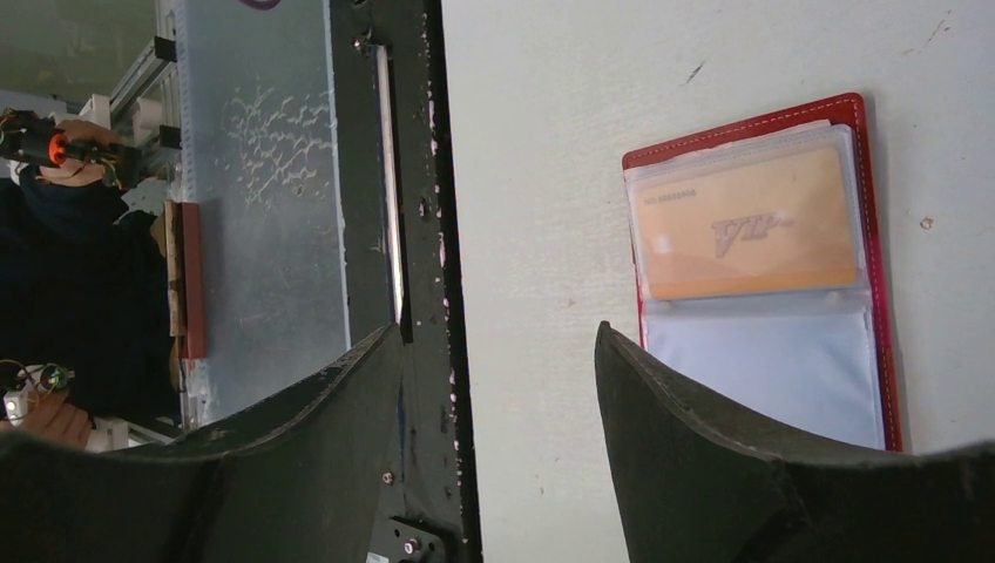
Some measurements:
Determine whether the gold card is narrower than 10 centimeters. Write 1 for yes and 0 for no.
1
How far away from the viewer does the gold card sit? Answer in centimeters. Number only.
21.9
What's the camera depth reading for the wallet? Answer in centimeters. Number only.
21.8
